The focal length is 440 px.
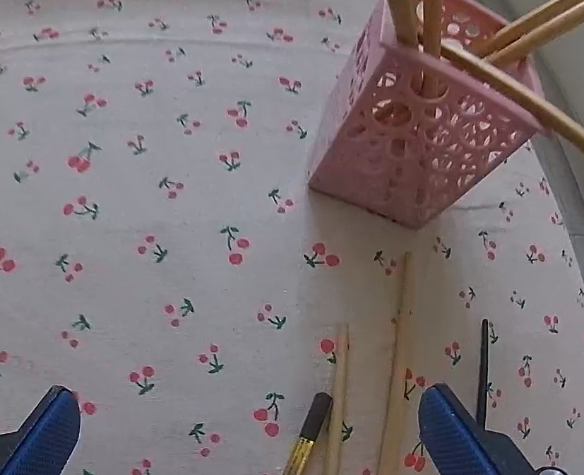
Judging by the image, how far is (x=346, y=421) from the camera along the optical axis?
0.18m

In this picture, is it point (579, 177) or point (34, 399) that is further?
point (579, 177)

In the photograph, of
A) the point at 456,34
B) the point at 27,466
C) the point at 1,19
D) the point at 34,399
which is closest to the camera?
the point at 27,466

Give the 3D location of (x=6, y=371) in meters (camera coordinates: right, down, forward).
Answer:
(-0.118, 0.054, 0.146)

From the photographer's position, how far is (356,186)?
209mm

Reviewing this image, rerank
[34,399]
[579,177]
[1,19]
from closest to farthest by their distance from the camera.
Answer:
[34,399] < [1,19] < [579,177]

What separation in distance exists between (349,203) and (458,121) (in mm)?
82

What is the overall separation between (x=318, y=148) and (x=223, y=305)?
92 millimetres

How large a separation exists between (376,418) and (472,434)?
0.11m

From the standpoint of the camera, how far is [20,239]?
0.17 metres

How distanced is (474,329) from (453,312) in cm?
1.7

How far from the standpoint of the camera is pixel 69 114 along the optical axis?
0.20 metres

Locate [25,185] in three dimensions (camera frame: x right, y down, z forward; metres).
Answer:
(-0.127, -0.027, 0.181)

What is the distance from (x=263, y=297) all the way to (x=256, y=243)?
1.01 inches

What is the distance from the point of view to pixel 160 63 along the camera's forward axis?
0.758 feet

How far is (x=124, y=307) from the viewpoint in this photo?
17.3 centimetres

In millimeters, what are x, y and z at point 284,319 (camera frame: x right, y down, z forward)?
(-3, 36, 190)

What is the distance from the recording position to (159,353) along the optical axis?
0.556 ft

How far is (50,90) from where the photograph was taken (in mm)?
205

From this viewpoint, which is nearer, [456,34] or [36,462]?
[36,462]

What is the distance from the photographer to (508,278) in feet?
0.78

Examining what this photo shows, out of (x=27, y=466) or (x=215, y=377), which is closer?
(x=27, y=466)

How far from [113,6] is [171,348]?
0.723 ft
